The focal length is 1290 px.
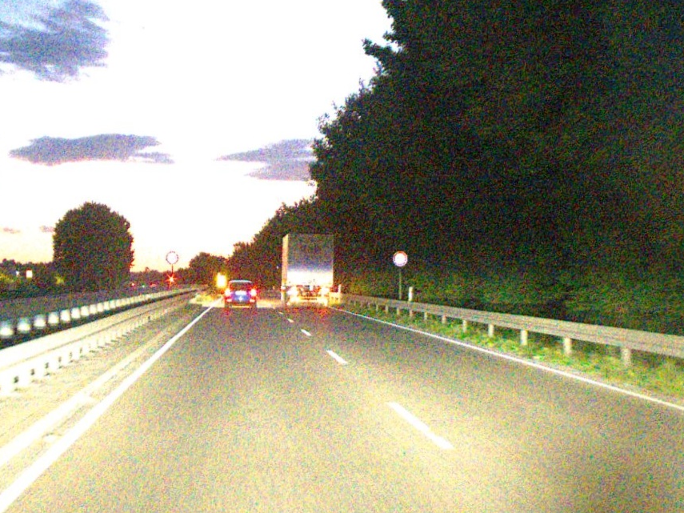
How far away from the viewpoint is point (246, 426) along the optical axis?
13.6 metres

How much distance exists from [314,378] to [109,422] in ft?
23.7

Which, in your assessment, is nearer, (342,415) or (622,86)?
(342,415)

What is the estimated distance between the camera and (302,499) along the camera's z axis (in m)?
9.13

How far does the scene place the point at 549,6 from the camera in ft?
90.7

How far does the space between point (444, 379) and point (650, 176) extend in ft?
18.5

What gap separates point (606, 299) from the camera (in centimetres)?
3386

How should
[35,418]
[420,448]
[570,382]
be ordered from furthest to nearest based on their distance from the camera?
[570,382] → [35,418] → [420,448]

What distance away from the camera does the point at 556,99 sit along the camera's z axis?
27436 mm

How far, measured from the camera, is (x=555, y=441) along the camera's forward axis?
12891 millimetres

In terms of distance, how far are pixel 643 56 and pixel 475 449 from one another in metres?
9.94

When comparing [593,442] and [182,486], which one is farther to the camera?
[593,442]

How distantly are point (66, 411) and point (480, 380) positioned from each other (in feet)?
28.1

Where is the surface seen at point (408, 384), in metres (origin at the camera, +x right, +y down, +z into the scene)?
(1.01, 1.87, 19.81)

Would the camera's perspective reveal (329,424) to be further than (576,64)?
No

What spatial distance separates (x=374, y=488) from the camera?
31.9 feet

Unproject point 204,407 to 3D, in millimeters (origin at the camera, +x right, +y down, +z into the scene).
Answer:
(-1678, 1755, 15618)

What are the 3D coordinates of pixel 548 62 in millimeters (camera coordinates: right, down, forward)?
(4075, -3664, 25852)

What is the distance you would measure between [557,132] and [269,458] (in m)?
20.1

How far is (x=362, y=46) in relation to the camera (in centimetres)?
4922

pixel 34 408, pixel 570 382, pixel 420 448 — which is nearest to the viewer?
pixel 420 448

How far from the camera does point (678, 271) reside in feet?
96.5

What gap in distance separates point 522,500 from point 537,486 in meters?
0.57
